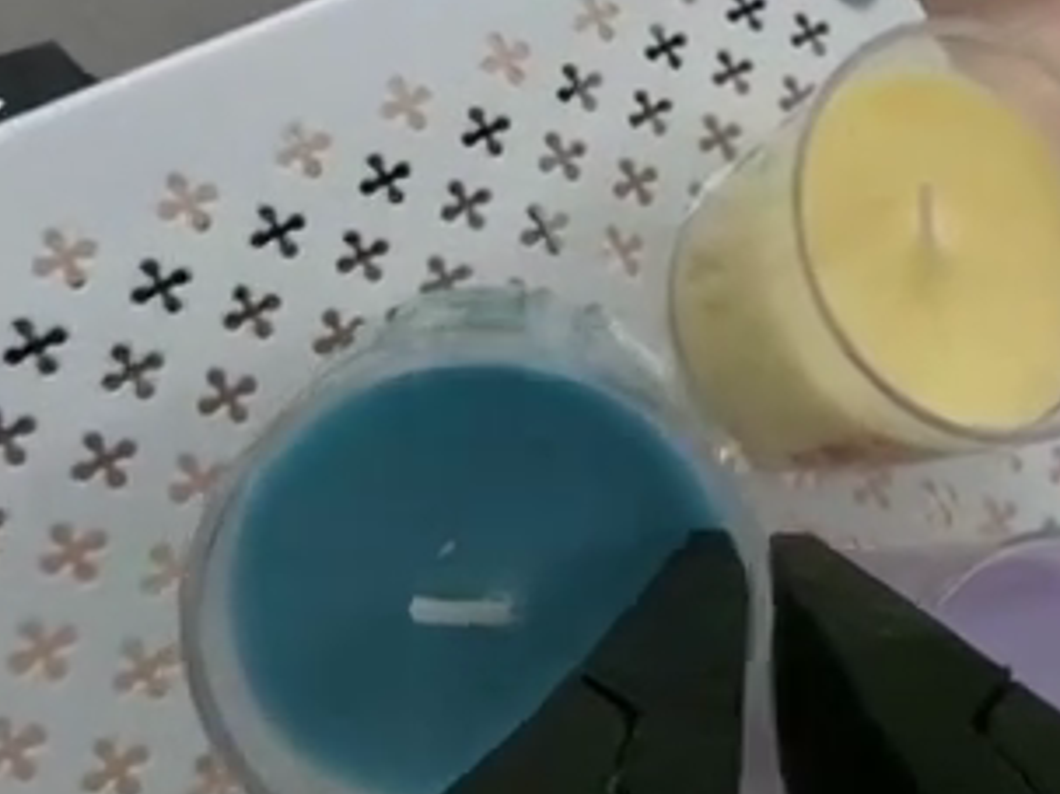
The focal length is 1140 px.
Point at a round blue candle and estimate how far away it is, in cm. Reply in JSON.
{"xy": [463, 519], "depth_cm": 10.1}
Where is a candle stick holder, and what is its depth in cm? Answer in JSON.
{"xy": [921, 250], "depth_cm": 12.4}
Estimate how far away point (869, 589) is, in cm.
9.0
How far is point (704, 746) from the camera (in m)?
0.065
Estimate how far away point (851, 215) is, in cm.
12.2
